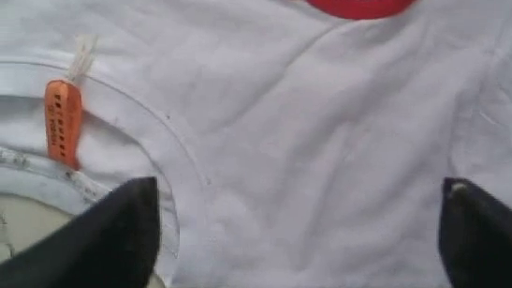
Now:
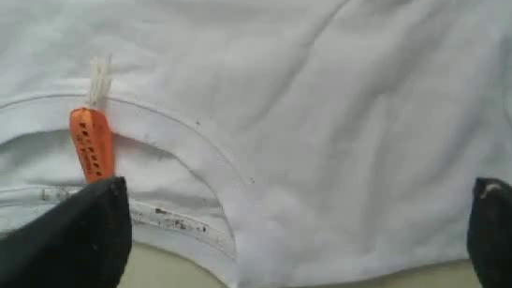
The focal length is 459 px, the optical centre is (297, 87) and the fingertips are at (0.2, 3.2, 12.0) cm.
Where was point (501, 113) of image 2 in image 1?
[445, 160]
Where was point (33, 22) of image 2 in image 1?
out of view
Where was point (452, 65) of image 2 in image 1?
[412, 107]
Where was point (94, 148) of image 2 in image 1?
[63, 121]
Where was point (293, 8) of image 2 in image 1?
[280, 27]
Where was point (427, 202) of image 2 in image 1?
[365, 231]
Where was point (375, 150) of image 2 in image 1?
[329, 174]
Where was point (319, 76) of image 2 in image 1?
[291, 95]
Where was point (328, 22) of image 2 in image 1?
[308, 46]
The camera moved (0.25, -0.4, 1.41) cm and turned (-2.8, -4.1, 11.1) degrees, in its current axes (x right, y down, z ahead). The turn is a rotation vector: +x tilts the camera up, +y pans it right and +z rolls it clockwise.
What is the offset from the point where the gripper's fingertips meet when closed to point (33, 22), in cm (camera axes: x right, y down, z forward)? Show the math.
In image 1: out of view, so can't triangulate
Depth: about 23.7 cm
Right of the camera = (x - centre x) * depth / focal length = (33 - 297) * 23.7 / 459 = -13.6 cm
Down from the camera = (y - centre y) * depth / focal length = (22 - 87) * 23.7 / 459 = -3.4 cm
From the fingertips = (right, down, depth) - fingertips = (-13.6, -3.4, 23.7) - (0.2, 3.2, 12.0) = (-13.8, -6.6, 11.7) cm
Would the fingertips close on that exact spot? no
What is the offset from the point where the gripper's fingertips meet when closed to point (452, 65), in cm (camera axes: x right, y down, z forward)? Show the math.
In image 1: (412, 107)
Lens distortion: small
Corrected for the turn = (412, 107) rotated by (2.8, 4.1, -11.1) degrees = (447, 59)
Shift in y = 59 - 65 = -6 px, too small to triangulate
Depth: about 22.3 cm
Right of the camera = (x - centre x) * depth / focal length = (452 - 297) * 22.3 / 459 = 7.5 cm
Down from the camera = (y - centre y) * depth / focal length = (65 - 87) * 22.3 / 459 = -1.1 cm
From the fingertips = (right, down, depth) - fingertips = (7.5, -1.1, 22.3) - (0.2, 3.2, 12.0) = (7.3, -4.3, 10.3) cm
Would the fingertips close on that exact spot? no
